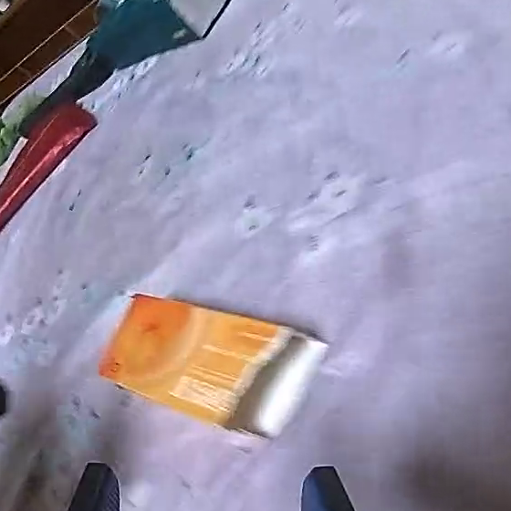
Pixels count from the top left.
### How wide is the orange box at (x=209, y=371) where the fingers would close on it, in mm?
44 millimeters

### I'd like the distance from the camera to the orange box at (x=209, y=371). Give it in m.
0.21 meters

